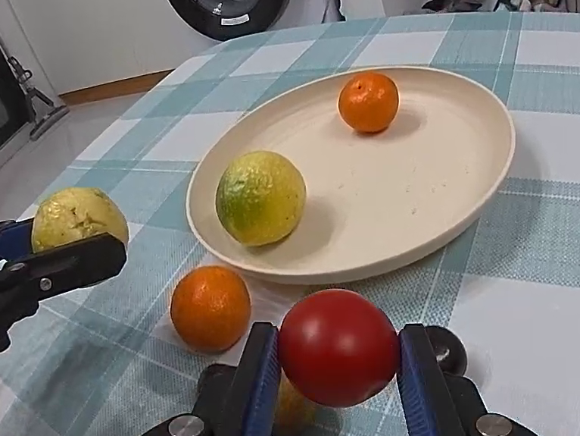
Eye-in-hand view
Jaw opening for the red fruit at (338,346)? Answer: 0.029 m
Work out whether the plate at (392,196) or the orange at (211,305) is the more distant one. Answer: the plate
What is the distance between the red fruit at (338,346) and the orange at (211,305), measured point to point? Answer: 0.104 m
